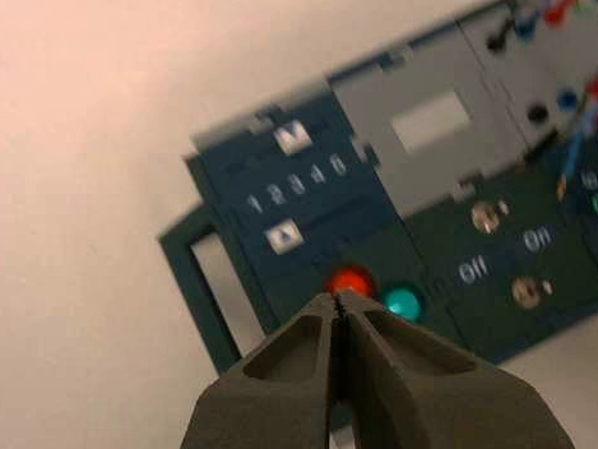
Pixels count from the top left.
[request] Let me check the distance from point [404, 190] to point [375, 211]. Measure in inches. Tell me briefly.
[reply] The vector from point [404, 190] to point [375, 211] has a length of 0.9 inches.
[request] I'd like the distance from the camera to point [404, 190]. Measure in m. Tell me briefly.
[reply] From the viewpoint of this photo, point [404, 190] is 0.358 metres away.
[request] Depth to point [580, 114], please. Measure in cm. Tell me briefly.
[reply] Relative to the camera, point [580, 114] sits at a depth of 36.0 centimetres.
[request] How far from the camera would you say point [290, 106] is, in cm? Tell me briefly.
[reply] The range from the camera to point [290, 106] is 36.7 centimetres.
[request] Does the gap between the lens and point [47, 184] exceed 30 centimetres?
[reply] Yes.
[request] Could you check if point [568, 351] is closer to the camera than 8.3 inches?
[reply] No.
